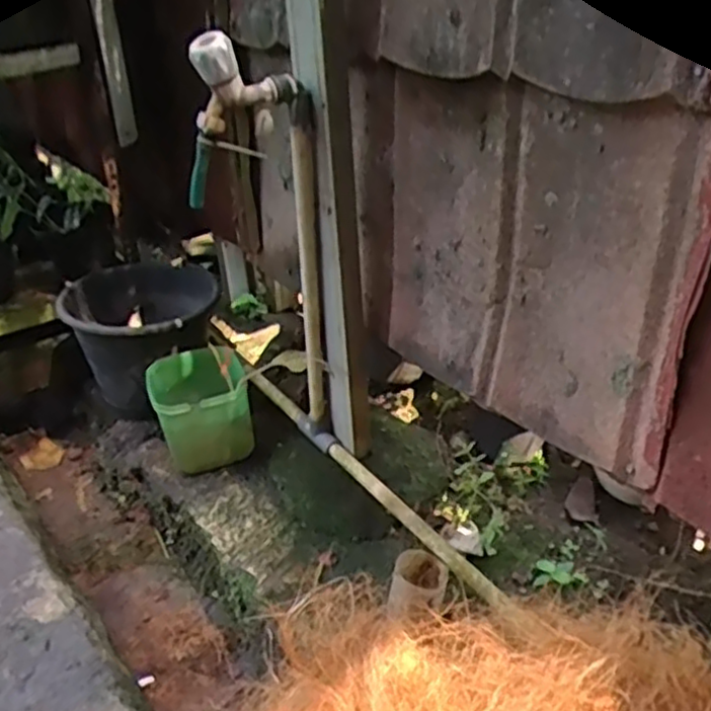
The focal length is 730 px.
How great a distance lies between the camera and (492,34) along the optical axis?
0.695 m

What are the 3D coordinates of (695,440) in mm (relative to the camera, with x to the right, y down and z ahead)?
(318, 79, 688)

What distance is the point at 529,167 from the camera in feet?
2.436

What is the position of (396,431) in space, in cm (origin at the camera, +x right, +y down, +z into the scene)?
(6.4, 11.9, 114.2)

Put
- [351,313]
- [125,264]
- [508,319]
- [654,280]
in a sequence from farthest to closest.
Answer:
1. [125,264]
2. [351,313]
3. [508,319]
4. [654,280]

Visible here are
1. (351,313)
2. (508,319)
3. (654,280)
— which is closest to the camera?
(654,280)

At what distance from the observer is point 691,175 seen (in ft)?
1.969

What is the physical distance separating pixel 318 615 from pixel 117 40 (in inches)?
36.96

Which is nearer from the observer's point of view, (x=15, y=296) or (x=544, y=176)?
(x=544, y=176)

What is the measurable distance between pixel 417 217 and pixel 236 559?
532 millimetres

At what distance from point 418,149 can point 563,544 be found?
55.4cm

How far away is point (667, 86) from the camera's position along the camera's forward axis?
0.569 metres

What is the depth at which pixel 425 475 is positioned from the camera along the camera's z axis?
106.7 cm

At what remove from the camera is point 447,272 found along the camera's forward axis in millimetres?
896

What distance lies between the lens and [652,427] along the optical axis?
2.320 ft

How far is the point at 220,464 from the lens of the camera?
116.3 cm

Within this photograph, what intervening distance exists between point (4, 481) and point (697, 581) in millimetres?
1027

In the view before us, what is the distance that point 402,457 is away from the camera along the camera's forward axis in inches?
43.11

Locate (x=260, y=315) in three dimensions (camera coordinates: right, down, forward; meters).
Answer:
(-0.187, -0.079, 1.454)

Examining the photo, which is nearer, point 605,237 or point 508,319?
point 605,237

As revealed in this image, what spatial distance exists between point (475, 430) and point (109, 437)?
0.643m

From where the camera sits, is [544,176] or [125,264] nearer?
[544,176]

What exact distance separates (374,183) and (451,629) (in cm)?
52.7
